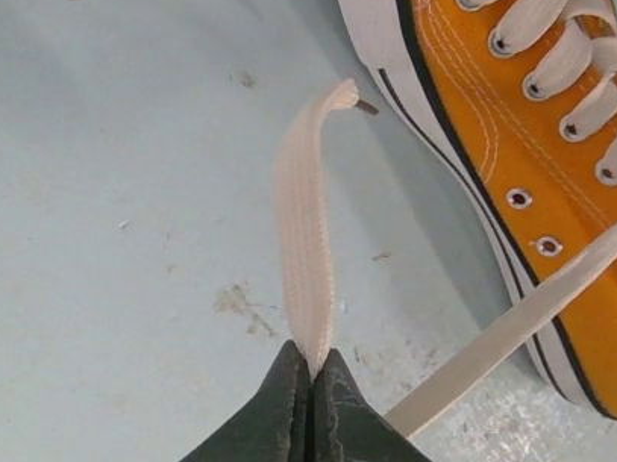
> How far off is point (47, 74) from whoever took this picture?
~0.188 m
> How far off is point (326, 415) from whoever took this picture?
~0.098 m
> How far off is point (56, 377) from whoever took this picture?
~0.198 m
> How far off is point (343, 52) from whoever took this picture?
~0.221 m
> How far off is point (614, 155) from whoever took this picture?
~0.192 m
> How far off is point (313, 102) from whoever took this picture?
~0.211 m
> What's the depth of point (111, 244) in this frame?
~0.200 m
